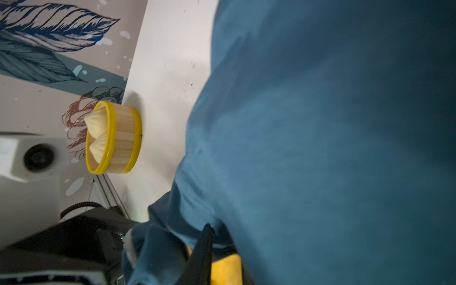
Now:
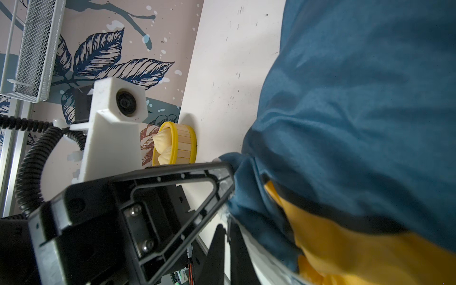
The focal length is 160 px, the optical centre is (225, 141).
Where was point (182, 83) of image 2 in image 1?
[130, 49]
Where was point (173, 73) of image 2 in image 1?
[118, 34]
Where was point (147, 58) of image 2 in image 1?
[77, 5]
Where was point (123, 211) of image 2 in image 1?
moved
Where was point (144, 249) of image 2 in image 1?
out of view
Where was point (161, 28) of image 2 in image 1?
out of view
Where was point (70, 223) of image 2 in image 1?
out of view
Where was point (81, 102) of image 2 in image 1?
moved
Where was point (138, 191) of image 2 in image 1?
moved
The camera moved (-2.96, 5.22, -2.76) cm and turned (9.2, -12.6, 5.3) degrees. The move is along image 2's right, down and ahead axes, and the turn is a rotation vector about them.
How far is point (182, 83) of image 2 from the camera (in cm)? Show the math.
Same point in image 1: (130, 49)
Lens distortion: small, but non-square pixels can throw off triangulation
Depth by eye ~ 61.7 cm
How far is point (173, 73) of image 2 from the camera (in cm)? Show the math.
Same point in image 1: (118, 34)
Lens distortion: small, but non-square pixels can throw off triangulation
Depth by eye ~ 59.2 cm
